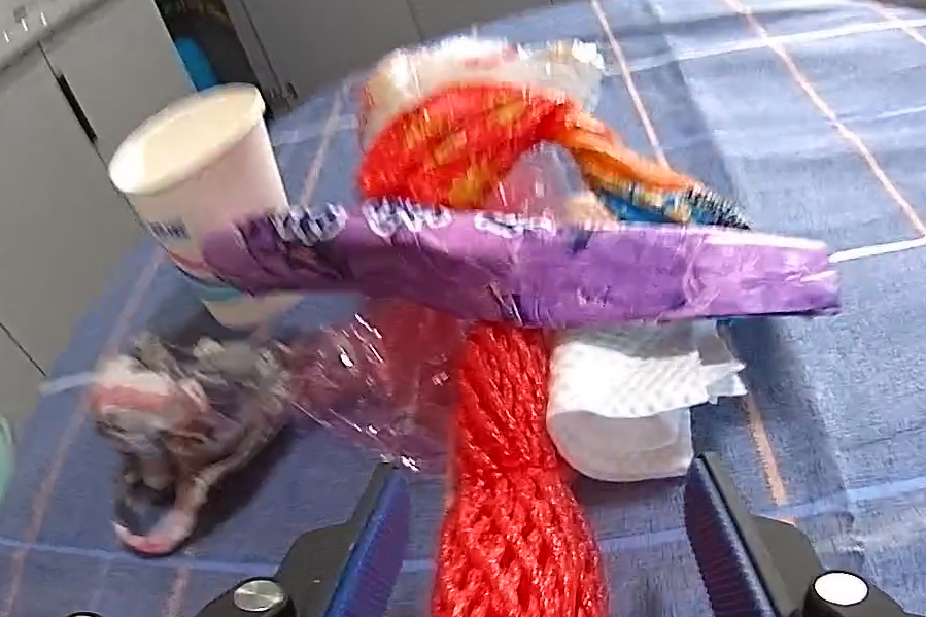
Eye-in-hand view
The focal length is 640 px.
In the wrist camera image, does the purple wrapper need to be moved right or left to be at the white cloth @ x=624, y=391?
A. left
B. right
B

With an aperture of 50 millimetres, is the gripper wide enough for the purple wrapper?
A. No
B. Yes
B

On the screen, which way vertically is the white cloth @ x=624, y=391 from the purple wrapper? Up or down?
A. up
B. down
B

